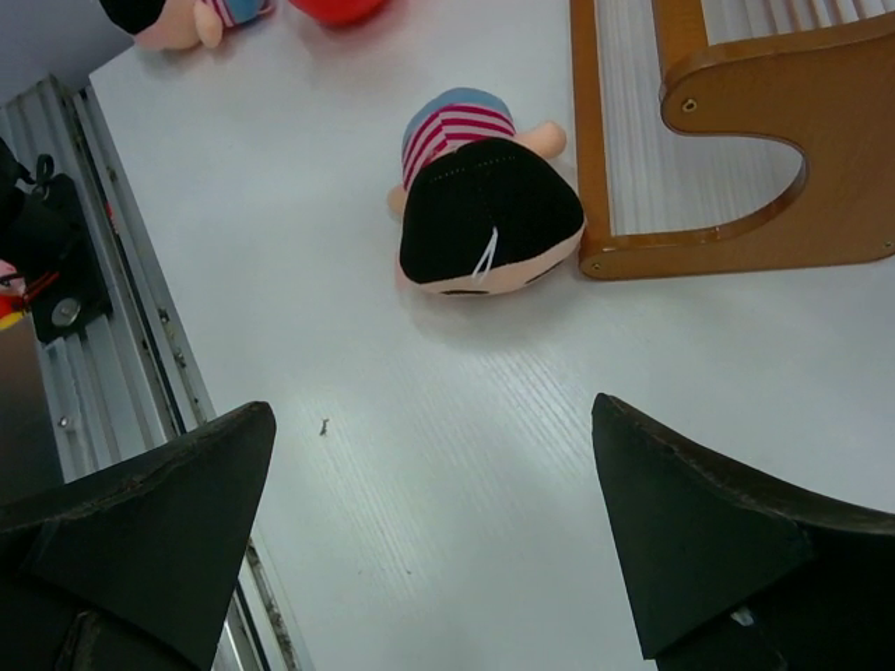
Question: Is the separation between the doll near (492, 217) and the tool tip below 24 cm?
Answer: yes

